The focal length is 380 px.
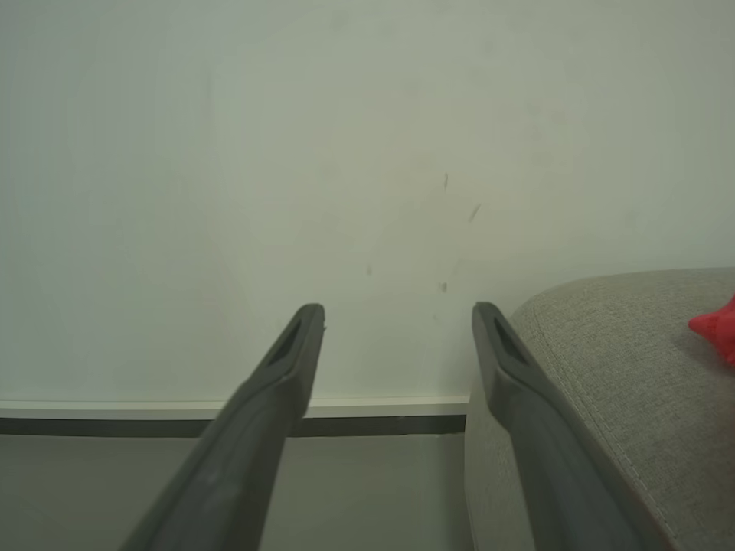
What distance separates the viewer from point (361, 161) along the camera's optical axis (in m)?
0.392

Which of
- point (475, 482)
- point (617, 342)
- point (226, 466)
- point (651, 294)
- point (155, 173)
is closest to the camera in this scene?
point (226, 466)

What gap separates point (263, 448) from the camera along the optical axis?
0.241ft

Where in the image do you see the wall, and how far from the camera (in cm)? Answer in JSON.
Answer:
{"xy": [227, 154], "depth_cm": 40.4}

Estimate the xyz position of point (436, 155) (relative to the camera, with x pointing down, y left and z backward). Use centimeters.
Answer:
(-12.3, -7.1, -38.1)

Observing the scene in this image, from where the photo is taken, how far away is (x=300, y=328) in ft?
0.331

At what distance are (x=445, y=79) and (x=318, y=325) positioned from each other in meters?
0.330

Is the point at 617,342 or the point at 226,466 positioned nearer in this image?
the point at 226,466

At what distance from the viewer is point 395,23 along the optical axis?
1.116 ft

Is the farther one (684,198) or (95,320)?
(95,320)

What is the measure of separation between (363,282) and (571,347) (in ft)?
0.882

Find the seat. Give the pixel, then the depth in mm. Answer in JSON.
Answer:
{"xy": [610, 345], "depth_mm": 202}

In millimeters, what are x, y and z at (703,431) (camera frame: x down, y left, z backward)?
(68, -148, -137)

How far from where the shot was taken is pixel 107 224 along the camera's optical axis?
45.1 centimetres

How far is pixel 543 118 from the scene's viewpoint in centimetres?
35.4

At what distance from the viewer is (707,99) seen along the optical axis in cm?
32.6

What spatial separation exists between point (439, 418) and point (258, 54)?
488 mm

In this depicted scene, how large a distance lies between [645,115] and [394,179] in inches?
10.17

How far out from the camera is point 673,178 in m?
0.358
